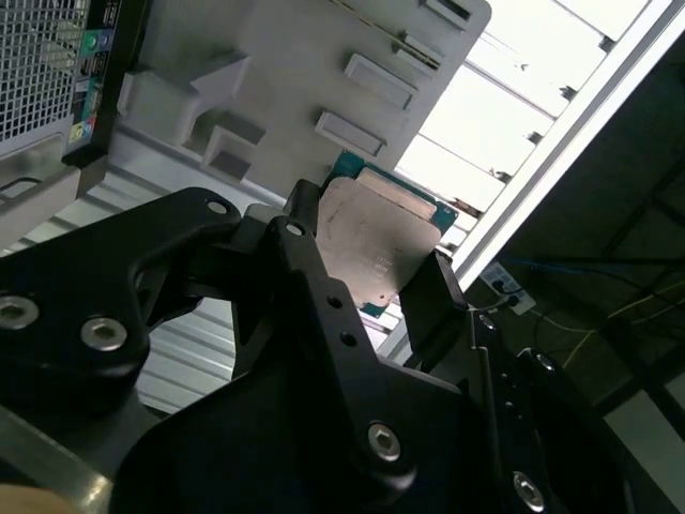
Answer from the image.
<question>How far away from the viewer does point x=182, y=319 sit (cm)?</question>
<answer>Close to 46.4 centimetres.</answer>
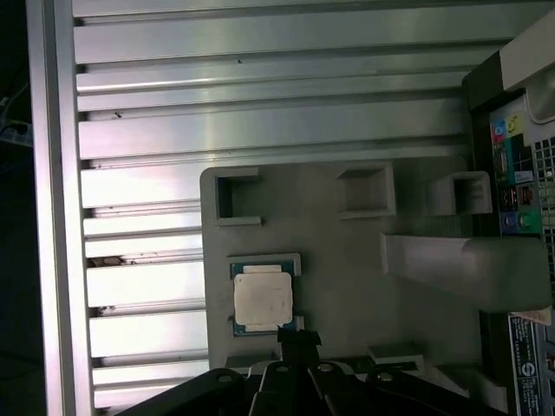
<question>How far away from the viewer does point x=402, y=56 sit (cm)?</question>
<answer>Close to 28.6 centimetres.</answer>
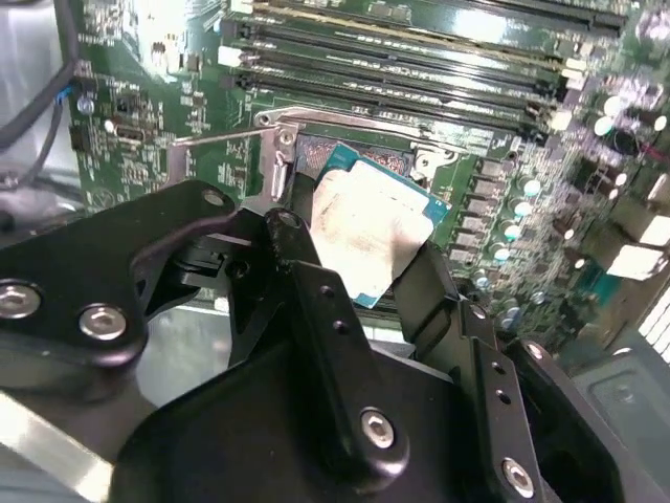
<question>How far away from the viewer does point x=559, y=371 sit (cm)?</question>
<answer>Close to 11.1 centimetres.</answer>
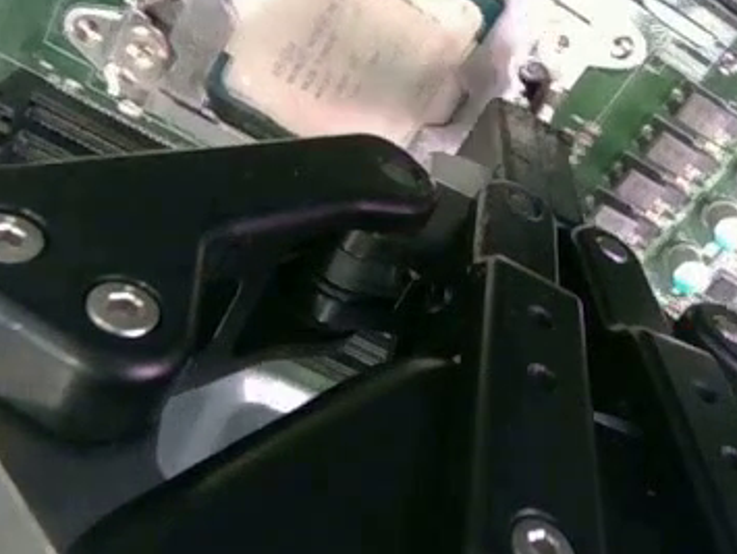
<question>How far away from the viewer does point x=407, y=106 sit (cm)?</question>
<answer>Close to 16.7 centimetres.</answer>
